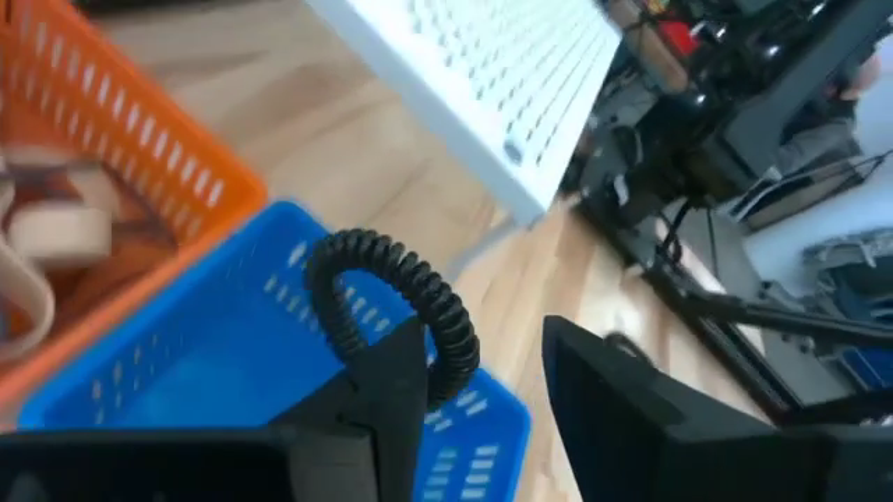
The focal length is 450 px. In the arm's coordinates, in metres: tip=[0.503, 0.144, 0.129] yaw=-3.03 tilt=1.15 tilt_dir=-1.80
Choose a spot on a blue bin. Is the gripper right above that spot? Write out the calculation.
Blue bin: at (218, 356)
Where the gripper would land: (482, 339)
Gap right in the picture ~ -0.039 m
Gap up in the picture ~ 0.036 m, ignoring height (the point only appears below the landing spot because of the viewpoint)
Picture right, in the arm's axes = (cos(yaw), sin(yaw)) = (cos(-3.03), sin(-3.03)) = (-0.994, -0.111)
Picture up, in the arm's axes = (-sin(yaw), cos(yaw)) = (0.111, -0.994)
Move = gap right * picture right + gap up * picture up = -0.039 * (-0.994, -0.111) + 0.036 * (0.111, -0.994) = (0.043, -0.031) m
Goal = tip + move = (0.503, 0.144) + (0.043, -0.031) = (0.546, 0.113) m
Length of the move = sqrt(0.043**2 + (-0.031)**2) = 0.053 m
Lined up (within 0.02 m)? 0.053 >= 0.02, so no
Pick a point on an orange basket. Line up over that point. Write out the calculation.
Orange basket: at (85, 105)
Where the gripper would land: (482, 339)
Gap right in the picture ~ -0.124 m
Gap up in the picture ~ 0.108 m
Picture right, in the arm's axes = (cos(yaw), sin(yaw)) = (cos(-3.03), sin(-3.03)) = (-0.994, -0.111)
Picture up, in the arm's axes = (-sin(yaw), cos(yaw)) = (0.111, -0.994)
Move = gap right * picture right + gap up * picture up = -0.124 * (-0.994, -0.111) + 0.108 * (0.111, -0.994) = (0.135, -0.094) m
Goal = tip + move = (0.503, 0.144) + (0.135, -0.094) = (0.638, 0.050) m
Length of the move = sqrt(0.135**2 + (-0.094)**2) = 0.165 m
Lined up before moving (within 0.02 m)? 0.165 >= 0.02, so no
